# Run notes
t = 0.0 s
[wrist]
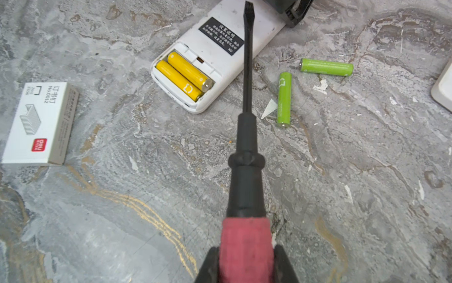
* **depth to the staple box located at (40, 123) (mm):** 166
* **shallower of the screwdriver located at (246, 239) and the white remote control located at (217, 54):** screwdriver
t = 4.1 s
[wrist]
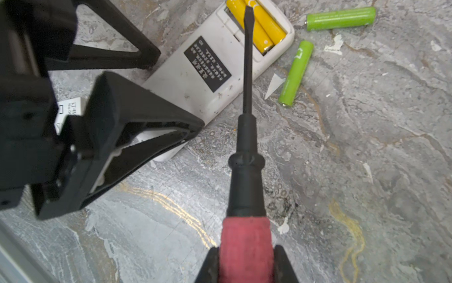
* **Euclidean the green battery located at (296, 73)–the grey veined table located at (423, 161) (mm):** 95
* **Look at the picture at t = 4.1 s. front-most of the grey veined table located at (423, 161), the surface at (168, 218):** grey veined table located at (423, 161)
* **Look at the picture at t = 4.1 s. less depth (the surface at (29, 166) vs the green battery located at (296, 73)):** surface at (29, 166)
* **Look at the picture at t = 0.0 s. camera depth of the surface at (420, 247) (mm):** 143
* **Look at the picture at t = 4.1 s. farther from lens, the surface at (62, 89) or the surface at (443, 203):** surface at (62, 89)
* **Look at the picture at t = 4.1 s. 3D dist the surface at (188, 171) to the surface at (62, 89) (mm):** 143
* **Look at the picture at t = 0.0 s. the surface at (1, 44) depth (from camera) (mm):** 207
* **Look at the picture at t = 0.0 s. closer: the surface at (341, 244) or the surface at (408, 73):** surface at (341, 244)
